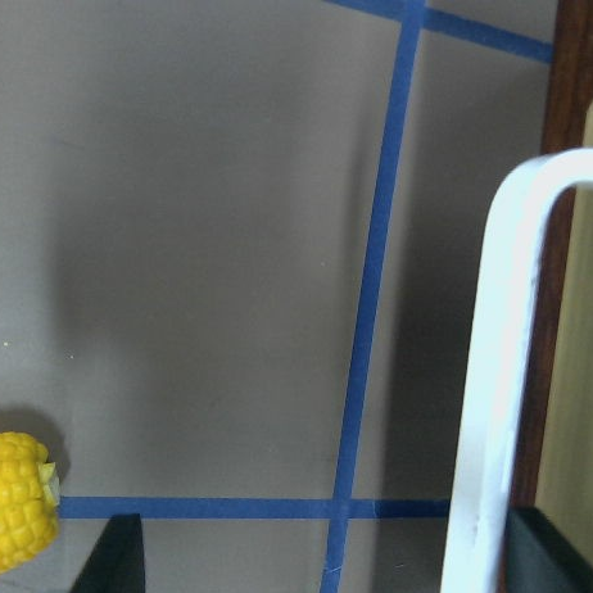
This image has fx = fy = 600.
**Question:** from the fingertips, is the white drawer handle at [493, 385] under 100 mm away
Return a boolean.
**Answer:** true

